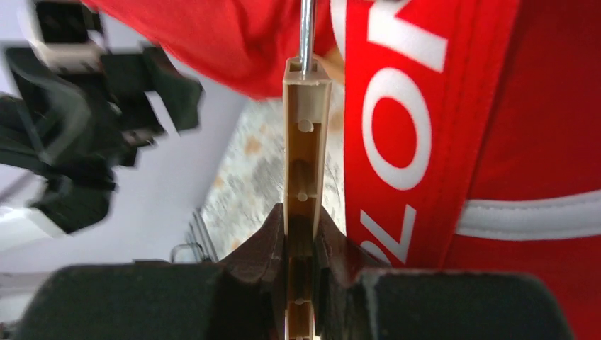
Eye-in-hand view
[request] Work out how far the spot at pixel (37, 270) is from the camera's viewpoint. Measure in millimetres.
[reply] around 693 millimetres
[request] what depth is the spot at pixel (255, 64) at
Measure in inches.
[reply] around 20.2 inches
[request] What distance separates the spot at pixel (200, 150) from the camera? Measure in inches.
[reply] around 30.2 inches
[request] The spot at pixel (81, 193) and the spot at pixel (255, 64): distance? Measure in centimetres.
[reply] around 31.6 centimetres
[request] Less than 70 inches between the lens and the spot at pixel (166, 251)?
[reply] yes
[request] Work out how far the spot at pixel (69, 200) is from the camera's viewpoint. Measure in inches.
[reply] around 13.4 inches
